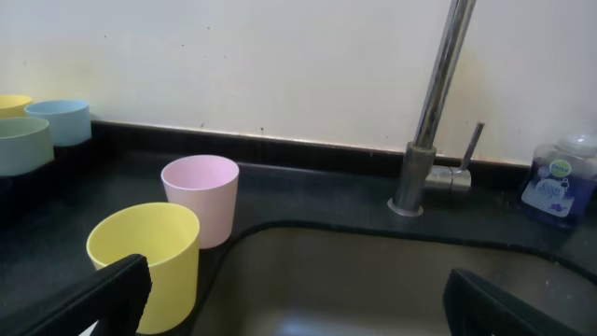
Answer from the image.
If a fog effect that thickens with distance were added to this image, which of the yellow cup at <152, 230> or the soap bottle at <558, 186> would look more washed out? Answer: the soap bottle
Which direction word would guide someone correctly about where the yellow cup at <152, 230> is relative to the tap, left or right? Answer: left
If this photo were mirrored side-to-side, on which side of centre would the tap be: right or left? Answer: left
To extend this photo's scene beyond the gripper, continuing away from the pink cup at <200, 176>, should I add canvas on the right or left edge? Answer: right
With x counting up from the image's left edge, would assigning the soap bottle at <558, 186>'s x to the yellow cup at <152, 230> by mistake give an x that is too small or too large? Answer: too large
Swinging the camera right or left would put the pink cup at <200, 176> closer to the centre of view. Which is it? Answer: left
